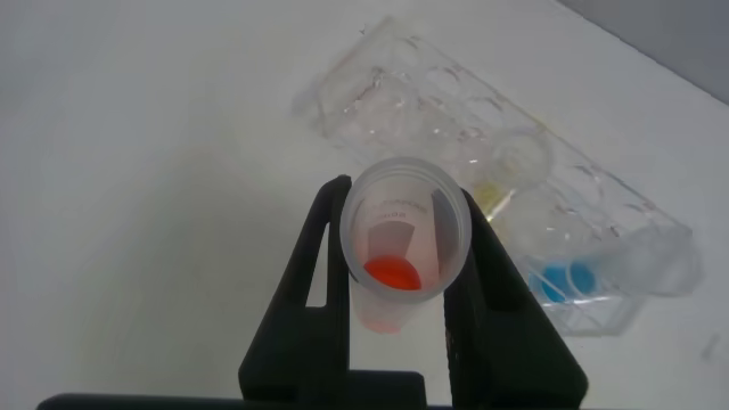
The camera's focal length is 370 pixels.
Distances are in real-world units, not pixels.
- Euclidean distance the spot at pixel (682, 37) to the spot at pixel (30, 142): 569 mm.
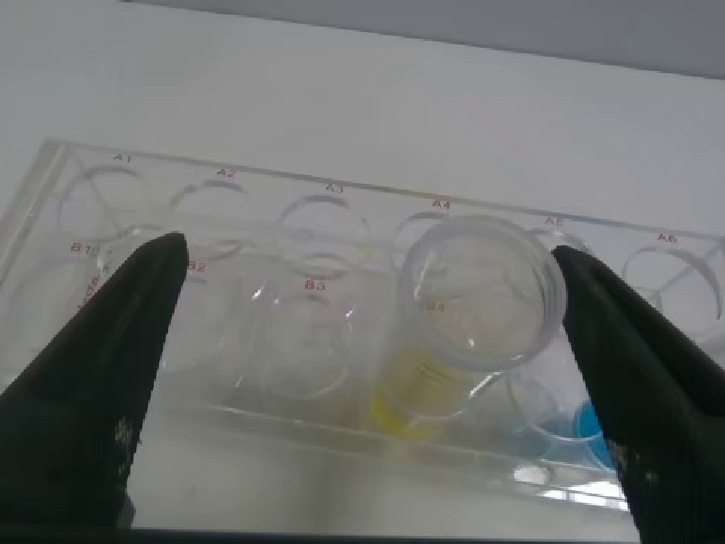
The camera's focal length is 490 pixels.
- Euclidean distance the spot at pixel (245, 404) to the spot at pixel (404, 67): 219 mm.
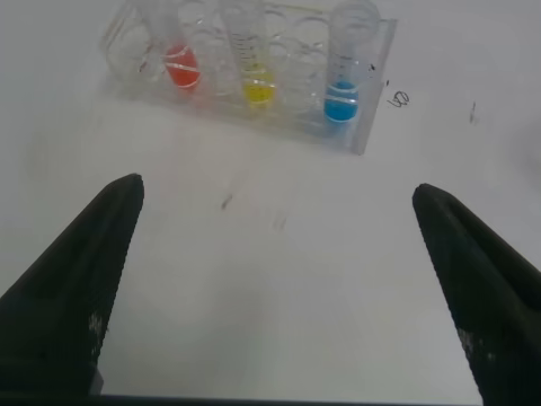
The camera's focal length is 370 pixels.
- Euclidean distance the spot at pixel (413, 32) to the spot at pixel (141, 87): 283 mm.
